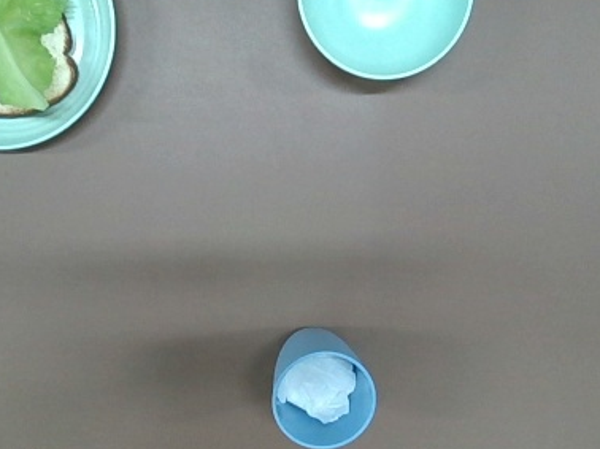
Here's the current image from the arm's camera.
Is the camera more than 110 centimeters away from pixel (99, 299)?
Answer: no
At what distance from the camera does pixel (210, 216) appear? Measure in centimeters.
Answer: 54.6
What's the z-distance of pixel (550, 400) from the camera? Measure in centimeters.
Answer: 59.2
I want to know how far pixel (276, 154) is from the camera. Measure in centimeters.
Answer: 54.4
